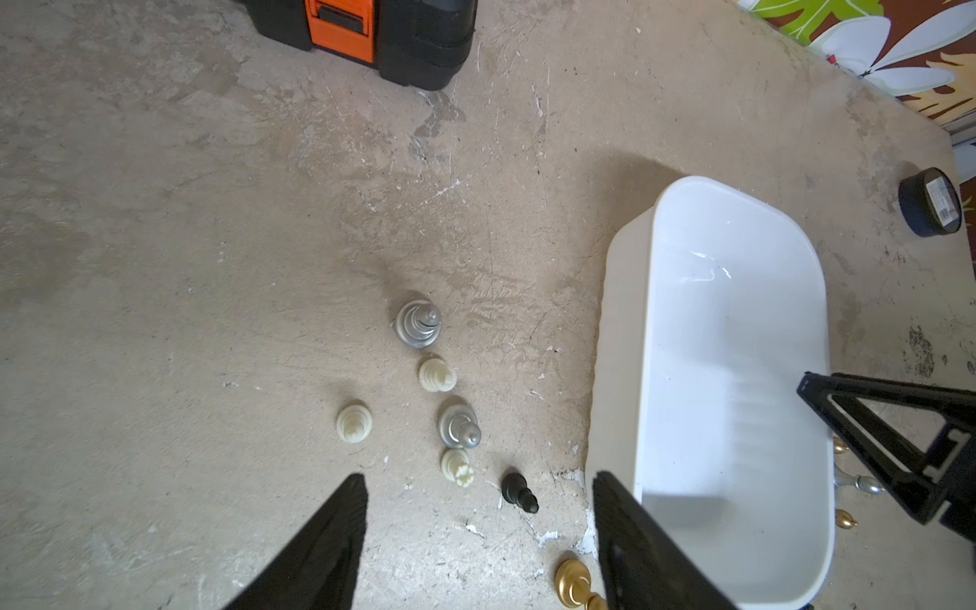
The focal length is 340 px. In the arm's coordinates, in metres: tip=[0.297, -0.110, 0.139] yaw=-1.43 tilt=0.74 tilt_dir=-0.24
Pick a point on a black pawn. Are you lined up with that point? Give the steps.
Black pawn: at (516, 492)
Where the gripper would land if lowered straight down: (418, 427)
Gap right in the picture ≈ 0.061 m
Gap up in the picture ≈ -0.038 m
Picture right, in the arm's axes = (cos(yaw), sin(yaw)) = (cos(-1.43), sin(-1.43)) = (0.140, -0.990)
Picture up, in the arm's axes = (-sin(yaw), cos(yaw)) = (0.990, 0.140)
Move = gap right × picture right + gap up × picture up = 0.061 × (0.140, -0.990) + (-0.038) × (0.990, 0.140) = (-0.029, -0.066) m
Goal = tip + move = (0.297, -0.110) + (-0.029, -0.066) = (0.268, -0.176) m
Length of the move = √((-0.029)² + (-0.066)²) = 0.072 m
Lined up (within 0.02 m)? 0.072 ≥ 0.02, so no
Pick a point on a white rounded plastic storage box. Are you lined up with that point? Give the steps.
White rounded plastic storage box: at (706, 435)
Where the gripper would land if lowered straight down: (418, 427)
Gap right in the picture ≈ 0.236 m
Gap up in the picture ≈ -0.015 m
Picture right, in the arm's axes = (cos(yaw), sin(yaw)) = (cos(-1.43), sin(-1.43)) = (0.140, -0.990)
Picture up, in the arm's axes = (-sin(yaw), cos(yaw)) = (0.990, 0.140)
Move = gap right × picture right + gap up × picture up = 0.236 × (0.140, -0.990) + (-0.015) × (0.990, 0.140) = (0.018, -0.236) m
Goal = tip + move = (0.297, -0.110) + (0.018, -0.236) = (0.315, -0.346) m
Length of the move = √(0.018² + (-0.236)²) = 0.237 m
Lined up (within 0.02 m)? 0.237 ≥ 0.02, so no
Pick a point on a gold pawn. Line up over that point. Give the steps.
Gold pawn: at (574, 583)
Where the gripper would land if lowered straight down: (418, 427)
Gap right in the picture ≈ 0.102 m
Gap up in the picture ≈ -0.092 m
Picture right, in the arm's axes = (cos(yaw), sin(yaw)) = (cos(-1.43), sin(-1.43)) = (0.140, -0.990)
Picture up, in the arm's axes = (-sin(yaw), cos(yaw)) = (0.990, 0.140)
Move = gap right × picture right + gap up × picture up = 0.102 × (0.140, -0.990) + (-0.092) × (0.990, 0.140) = (-0.077, -0.114) m
Goal = tip + move = (0.297, -0.110) + (-0.077, -0.114) = (0.220, -0.224) m
Length of the move = √((-0.077)² + (-0.114)²) = 0.138 m
Already lined up (within 0.02 m)? 0.138 ≥ 0.02, so no
